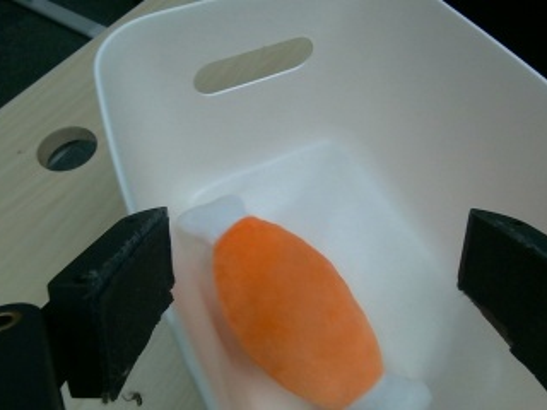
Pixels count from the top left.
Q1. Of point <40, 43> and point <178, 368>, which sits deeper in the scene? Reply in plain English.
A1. Between point <40, 43> and point <178, 368>, the one lying at greater depth is point <40, 43>.

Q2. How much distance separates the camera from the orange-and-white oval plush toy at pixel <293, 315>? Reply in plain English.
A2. The camera is separated from the orange-and-white oval plush toy at pixel <293, 315> by 218 mm.

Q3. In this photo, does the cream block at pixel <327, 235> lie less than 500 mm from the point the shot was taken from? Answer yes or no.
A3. This photo doesn't show any cream block.

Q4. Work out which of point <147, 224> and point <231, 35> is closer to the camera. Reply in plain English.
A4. For point <147, 224> versus point <231, 35>, closer to the camera is point <147, 224>.

